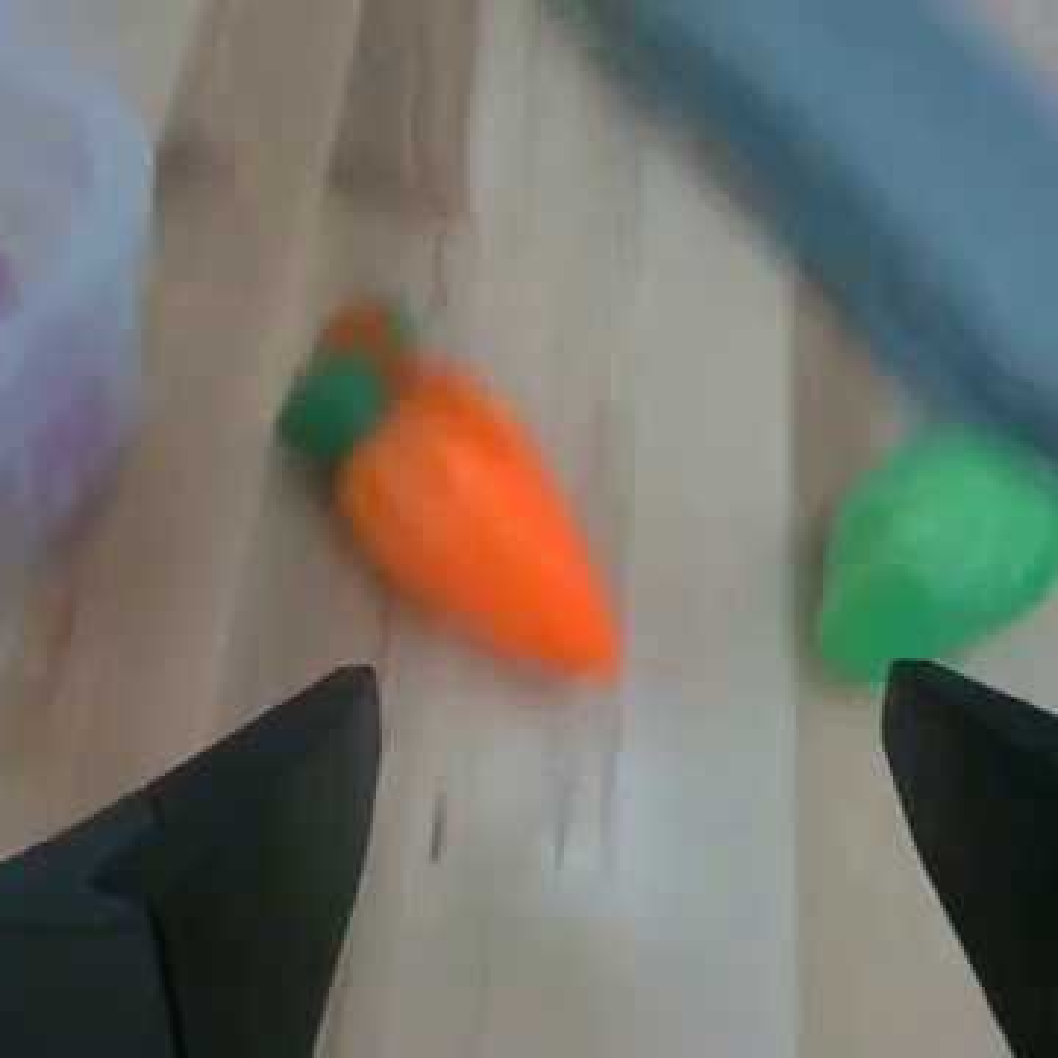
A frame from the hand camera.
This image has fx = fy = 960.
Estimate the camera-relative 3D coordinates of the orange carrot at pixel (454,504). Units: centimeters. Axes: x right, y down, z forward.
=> [-1.8, -0.7, 19.3]
